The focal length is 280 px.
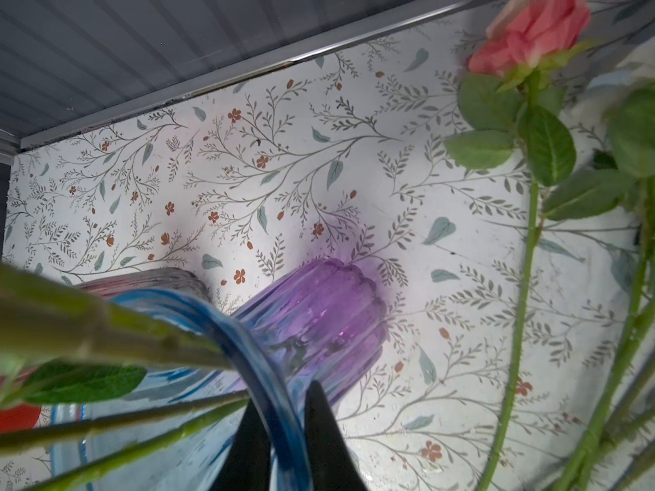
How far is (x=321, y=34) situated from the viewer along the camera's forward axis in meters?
0.34

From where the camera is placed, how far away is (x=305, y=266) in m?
0.30

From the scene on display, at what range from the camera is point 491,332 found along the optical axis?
10.26 inches

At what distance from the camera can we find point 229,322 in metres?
0.09

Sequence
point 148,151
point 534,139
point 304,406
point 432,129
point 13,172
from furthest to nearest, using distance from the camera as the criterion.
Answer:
point 13,172 > point 148,151 > point 432,129 > point 534,139 > point 304,406

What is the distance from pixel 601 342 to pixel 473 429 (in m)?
0.12

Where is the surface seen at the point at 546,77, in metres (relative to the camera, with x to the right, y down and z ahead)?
(0.182, -0.133, 0.258)

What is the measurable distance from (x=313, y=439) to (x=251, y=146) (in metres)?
0.32

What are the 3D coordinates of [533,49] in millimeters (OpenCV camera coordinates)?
(158, -144, 236)

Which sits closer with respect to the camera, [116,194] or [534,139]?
[534,139]

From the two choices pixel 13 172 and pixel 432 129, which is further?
pixel 13 172

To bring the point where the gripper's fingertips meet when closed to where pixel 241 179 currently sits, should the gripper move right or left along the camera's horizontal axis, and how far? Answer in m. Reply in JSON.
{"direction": "left", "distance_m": 0.094}

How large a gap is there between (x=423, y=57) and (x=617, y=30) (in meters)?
0.15

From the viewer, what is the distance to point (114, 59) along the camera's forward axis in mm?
338

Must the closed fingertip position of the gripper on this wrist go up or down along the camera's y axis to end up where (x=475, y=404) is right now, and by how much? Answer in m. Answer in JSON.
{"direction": "down", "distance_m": 0.078}

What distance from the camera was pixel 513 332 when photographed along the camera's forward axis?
0.844 feet

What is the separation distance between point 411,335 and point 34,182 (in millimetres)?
647

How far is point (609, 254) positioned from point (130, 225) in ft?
1.70

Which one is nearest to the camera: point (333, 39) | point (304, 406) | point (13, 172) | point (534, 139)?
point (304, 406)

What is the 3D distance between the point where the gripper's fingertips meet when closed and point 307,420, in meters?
0.02

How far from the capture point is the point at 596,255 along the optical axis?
251 millimetres

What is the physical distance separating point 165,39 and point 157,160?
144 mm

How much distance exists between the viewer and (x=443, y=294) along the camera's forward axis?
0.27m

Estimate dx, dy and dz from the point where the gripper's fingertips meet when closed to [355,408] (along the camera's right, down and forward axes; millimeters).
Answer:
(39, 100, 183)

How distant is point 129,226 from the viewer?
1.192ft

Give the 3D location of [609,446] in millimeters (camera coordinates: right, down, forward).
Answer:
(199, 134, 232)

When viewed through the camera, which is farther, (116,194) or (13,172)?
(13,172)
